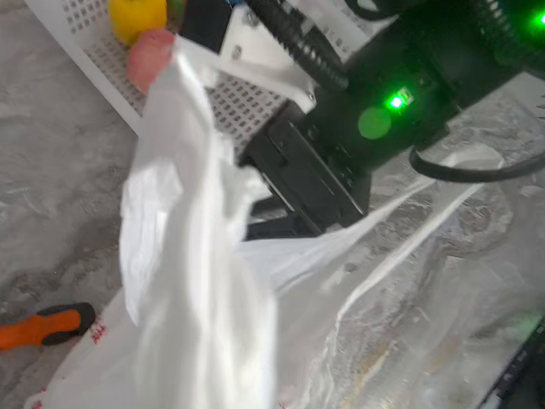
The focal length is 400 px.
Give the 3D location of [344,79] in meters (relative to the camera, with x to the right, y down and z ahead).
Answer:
(0.032, -0.057, 0.212)

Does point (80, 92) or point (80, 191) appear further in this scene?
point (80, 92)

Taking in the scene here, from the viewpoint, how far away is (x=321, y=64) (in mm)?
205

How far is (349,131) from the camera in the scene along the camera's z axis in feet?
0.735

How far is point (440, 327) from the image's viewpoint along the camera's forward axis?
0.485 meters

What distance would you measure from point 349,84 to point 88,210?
1.022ft

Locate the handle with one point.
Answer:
(198, 323)

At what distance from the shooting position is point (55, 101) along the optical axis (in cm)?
44.1

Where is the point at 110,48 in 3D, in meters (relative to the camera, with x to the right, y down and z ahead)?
(-0.209, -0.187, 0.489)

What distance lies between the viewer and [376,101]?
0.705ft

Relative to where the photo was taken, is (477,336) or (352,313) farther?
(477,336)

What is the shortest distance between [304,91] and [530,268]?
0.445 meters

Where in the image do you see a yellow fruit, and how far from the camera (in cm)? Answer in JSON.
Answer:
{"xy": [138, 7], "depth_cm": 44.7}

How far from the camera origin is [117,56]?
48.8 cm

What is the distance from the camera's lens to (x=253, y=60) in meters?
0.226

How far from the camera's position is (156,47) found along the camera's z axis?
16.96 inches

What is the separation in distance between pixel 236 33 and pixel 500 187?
483mm

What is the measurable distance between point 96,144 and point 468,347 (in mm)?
468
